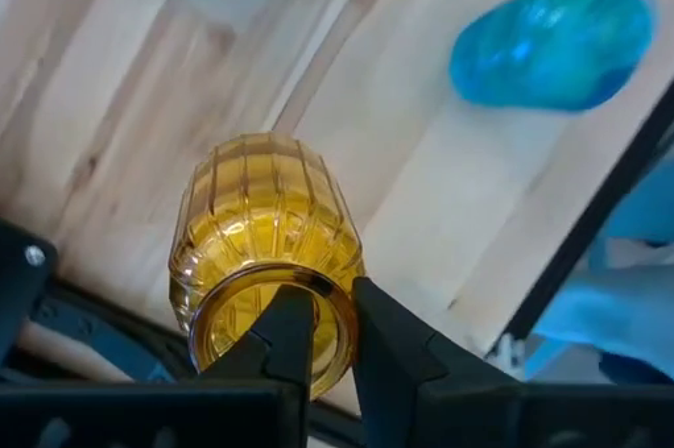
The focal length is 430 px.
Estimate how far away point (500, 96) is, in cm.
23.4
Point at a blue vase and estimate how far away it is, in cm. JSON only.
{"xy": [549, 53], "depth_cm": 19.6}
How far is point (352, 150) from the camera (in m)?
0.276
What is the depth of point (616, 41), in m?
0.190
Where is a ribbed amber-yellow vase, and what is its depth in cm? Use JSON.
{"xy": [268, 237], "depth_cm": 9.9}
